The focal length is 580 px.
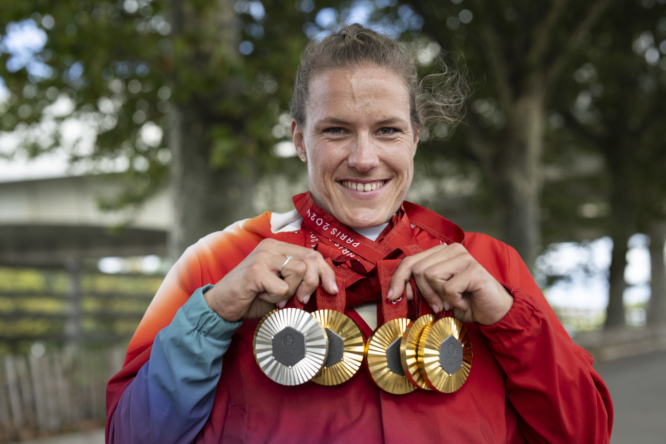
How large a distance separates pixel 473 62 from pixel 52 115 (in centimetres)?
776

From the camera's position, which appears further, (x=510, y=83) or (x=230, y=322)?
(x=510, y=83)

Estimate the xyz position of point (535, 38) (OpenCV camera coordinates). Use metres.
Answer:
(3.22, -2.93, 9.26)

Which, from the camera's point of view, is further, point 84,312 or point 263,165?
point 84,312

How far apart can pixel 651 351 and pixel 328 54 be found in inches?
723

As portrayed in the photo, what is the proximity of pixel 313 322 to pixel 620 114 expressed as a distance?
15.7 meters

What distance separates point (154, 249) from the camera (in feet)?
82.3

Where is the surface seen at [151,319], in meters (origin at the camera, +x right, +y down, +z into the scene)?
(-0.52, 0.28, 1.67)

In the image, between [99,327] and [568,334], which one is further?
[99,327]

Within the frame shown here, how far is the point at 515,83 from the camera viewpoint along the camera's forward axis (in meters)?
9.68

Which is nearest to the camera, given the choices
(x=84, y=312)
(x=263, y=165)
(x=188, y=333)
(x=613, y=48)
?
(x=188, y=333)

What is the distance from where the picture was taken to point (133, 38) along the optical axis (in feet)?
17.6

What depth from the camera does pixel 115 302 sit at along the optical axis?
11.8 m

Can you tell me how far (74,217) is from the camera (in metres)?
18.4

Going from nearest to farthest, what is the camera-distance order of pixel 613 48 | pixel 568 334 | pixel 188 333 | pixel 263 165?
pixel 188 333 → pixel 568 334 → pixel 263 165 → pixel 613 48

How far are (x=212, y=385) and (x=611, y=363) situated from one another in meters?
14.3

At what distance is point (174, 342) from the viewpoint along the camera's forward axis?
143 cm

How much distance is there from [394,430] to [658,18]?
15014 mm

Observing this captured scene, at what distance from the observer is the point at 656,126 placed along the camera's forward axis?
14453mm

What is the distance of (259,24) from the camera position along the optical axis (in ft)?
27.6

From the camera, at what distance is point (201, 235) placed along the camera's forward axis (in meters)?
5.57

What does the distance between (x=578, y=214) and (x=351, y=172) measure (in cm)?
1430

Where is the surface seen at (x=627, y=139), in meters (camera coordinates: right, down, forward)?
(7.60, -2.13, 14.97)
